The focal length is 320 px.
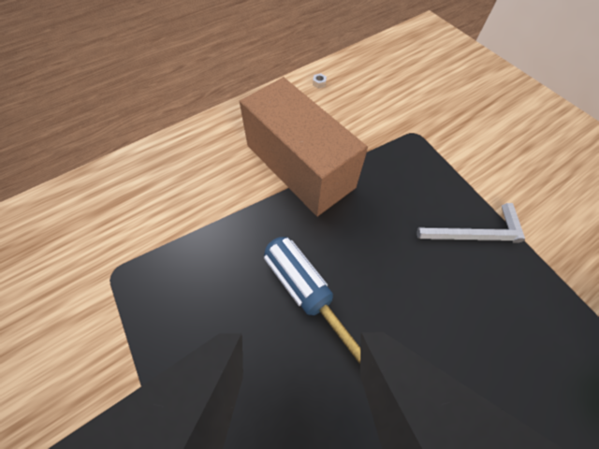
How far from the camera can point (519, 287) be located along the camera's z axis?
0.230 meters

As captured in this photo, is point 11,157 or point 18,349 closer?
point 18,349

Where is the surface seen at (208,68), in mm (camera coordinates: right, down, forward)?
(-409, -698, 1441)

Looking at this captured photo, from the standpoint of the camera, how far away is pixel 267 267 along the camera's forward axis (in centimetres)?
23.4

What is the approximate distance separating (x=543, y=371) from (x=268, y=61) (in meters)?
1.550

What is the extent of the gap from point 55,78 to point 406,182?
1.717 meters

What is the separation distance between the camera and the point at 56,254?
0.237 m

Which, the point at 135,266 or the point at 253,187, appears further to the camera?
the point at 253,187

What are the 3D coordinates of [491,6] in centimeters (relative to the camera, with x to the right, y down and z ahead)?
(102.4, -116.4, 171.3)

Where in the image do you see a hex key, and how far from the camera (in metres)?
(480,234), 0.241 metres

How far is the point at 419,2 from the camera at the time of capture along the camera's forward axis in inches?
67.69

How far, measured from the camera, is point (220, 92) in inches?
53.99

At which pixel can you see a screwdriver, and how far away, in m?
(305, 285), 0.205 m

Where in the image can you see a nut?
(319, 80)

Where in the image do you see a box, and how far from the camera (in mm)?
(302,144), 222 mm

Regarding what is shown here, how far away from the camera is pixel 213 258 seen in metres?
0.237

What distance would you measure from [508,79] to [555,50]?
0.217 meters

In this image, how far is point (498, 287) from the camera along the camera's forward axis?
0.754 ft

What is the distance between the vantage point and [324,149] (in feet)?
0.724

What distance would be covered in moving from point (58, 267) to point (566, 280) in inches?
14.49

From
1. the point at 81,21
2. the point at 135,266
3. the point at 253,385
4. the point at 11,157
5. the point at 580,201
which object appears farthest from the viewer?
the point at 81,21
